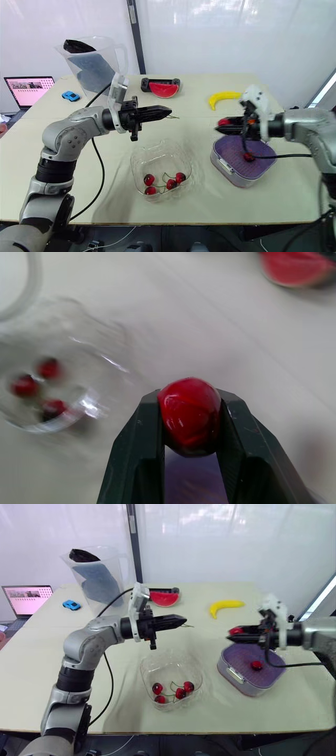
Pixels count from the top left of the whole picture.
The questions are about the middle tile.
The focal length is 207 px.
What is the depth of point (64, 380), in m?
0.283
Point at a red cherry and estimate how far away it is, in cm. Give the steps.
Pixel: (189, 414)
Opposite edges: (185, 378), (199, 456)
Size in the image = √((199 − 185)² + (456 − 378)²) = 79 px
Actual size ≈ 2.9 cm
Depth = focal length × actual size / size in the image = 207 × 2.9 / 79 = 7.6 cm
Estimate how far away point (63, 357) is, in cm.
30.2
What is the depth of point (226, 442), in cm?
6.9
